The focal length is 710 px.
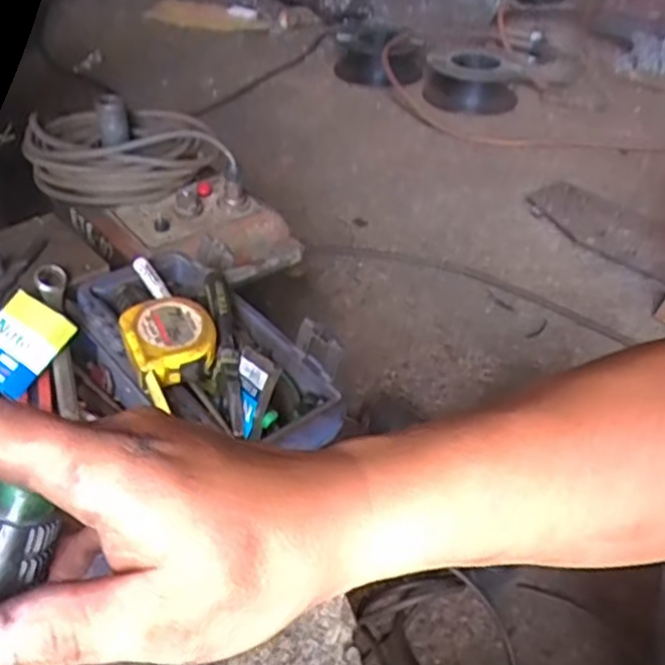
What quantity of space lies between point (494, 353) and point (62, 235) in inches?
28.21

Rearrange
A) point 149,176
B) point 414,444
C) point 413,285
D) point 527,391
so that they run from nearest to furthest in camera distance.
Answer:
point 414,444
point 149,176
point 527,391
point 413,285

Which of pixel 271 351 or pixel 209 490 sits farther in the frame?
pixel 271 351

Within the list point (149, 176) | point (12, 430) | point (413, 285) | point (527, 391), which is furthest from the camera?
point (413, 285)

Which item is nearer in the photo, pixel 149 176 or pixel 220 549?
pixel 220 549

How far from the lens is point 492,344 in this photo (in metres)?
1.181

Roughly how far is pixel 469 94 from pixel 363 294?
32.37 inches

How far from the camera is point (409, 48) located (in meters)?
1.809

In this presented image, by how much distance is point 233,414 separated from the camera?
566 millimetres

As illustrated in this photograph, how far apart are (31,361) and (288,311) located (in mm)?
606

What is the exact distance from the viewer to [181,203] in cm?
85.2

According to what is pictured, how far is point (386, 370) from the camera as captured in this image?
111.7cm

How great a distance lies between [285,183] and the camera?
62.07 inches

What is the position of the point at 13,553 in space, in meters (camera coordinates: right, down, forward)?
(-0.099, 0.069, 0.222)

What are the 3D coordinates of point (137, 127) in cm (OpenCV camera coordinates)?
(-27.1, -28.5, 98.9)

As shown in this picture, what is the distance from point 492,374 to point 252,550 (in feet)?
3.119

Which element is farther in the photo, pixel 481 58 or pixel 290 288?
pixel 481 58

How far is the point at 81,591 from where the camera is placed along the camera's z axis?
21.5 centimetres

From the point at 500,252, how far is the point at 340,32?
914 millimetres

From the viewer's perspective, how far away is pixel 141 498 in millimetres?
212

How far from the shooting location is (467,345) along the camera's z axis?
3.859 feet

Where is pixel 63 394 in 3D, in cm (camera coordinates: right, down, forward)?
(-21.9, 5.0, 58.0)

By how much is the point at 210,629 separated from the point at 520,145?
158.7 centimetres
